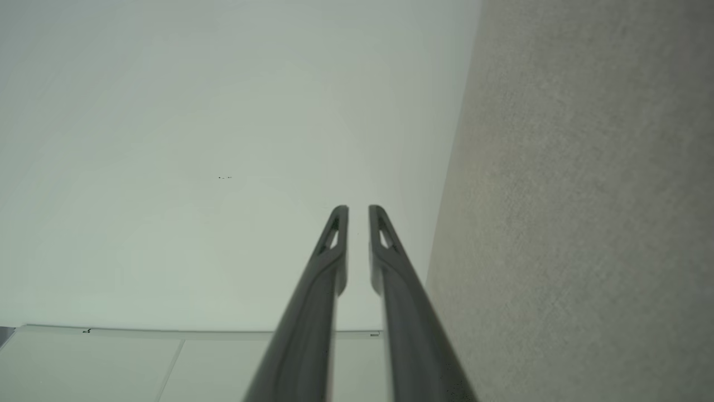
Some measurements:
Euclidean distance the spot at pixel (465, 38) to the spot at pixel (139, 353) (centimetres)	128
the spot at pixel (336, 95) distance from viewpoint (centimetres)	57
the spot at pixel (139, 353) range from camera (centimetres)	86
the spot at pixel (639, 152) distance from lens (centimetres)	12
camera range to the spot at pixel (423, 201) (centimetres)	72
the spot at pixel (216, 30) → the spot at pixel (336, 95) length (centimetres)	26
measured distance the spot at pixel (123, 42) to the spot at pixel (639, 152) (centimetres)	77
